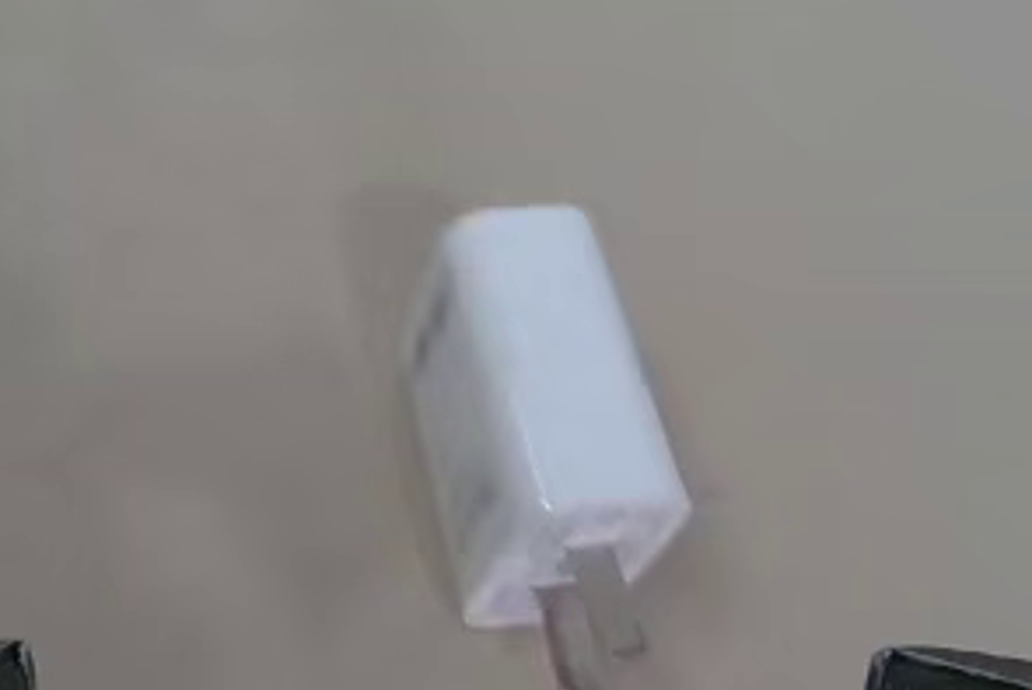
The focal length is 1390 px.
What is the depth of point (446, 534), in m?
0.211
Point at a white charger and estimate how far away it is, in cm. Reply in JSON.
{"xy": [550, 464], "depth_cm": 17.9}
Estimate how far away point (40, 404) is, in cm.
20.8
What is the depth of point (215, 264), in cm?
22.7
